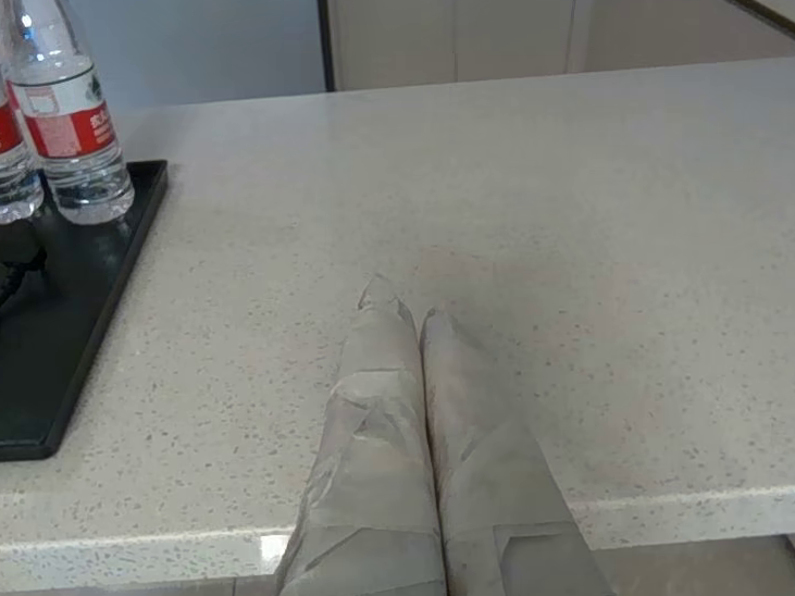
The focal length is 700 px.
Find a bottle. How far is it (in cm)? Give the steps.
Location: (41, 47)
Endpoints: (22, 114), (100, 86)
Size in the image = √((100 - 22)² + (114 - 86)²) = 83 px
Real size ≈ 6.3 cm
Distance from the camera = focal length × real size / size in the image = 700 × 6.3 / 83 = 53.1 cm
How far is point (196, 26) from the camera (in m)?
1.724
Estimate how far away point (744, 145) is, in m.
0.617
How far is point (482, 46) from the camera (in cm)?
188.4
